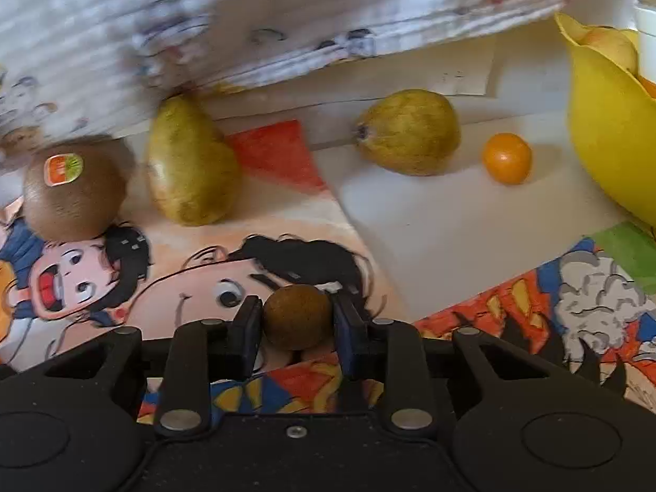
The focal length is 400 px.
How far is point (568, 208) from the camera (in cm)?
21.1
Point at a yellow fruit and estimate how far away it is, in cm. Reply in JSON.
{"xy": [408, 134], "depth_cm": 21.7}
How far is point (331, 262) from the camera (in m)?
0.195
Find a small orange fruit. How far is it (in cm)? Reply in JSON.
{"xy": [507, 155], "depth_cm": 22.6}
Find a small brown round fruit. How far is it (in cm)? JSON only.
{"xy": [296, 312], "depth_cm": 13.1}
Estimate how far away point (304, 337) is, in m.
0.134
